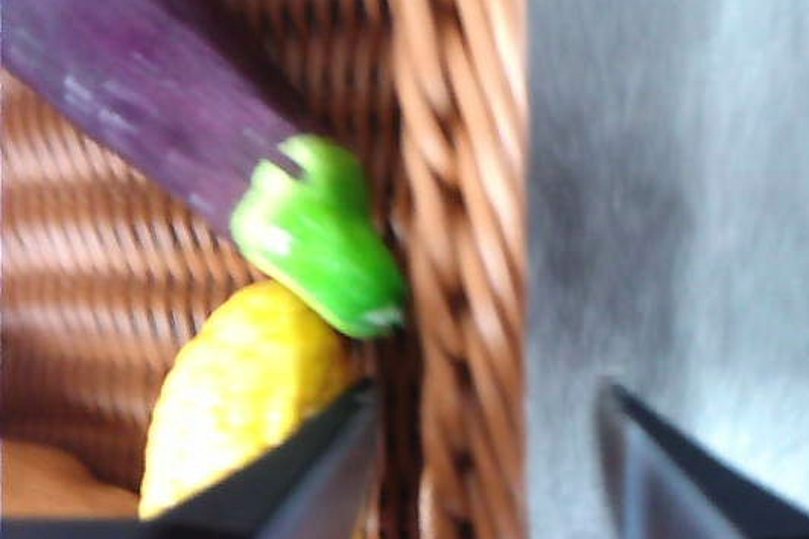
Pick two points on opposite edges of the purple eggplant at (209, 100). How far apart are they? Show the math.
Physical span: about 3.1 cm
Edges: (143, 172), (259, 47)
Apparent span = sqrt((259 - 143)^2 + (172 - 47)^2) = 171 px
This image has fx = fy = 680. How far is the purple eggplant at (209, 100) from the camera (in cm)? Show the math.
Distance = focal length * physical span / apparent span = 680 * 3.1 / 171 = 12.3 cm
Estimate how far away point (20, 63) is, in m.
0.127
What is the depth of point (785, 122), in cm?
13.1
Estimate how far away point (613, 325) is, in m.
0.148
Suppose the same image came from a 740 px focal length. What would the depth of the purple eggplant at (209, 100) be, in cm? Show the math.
Distance = focal length * physical span / apparent span = 740 * 3.1 / 171 = 13.4 cm
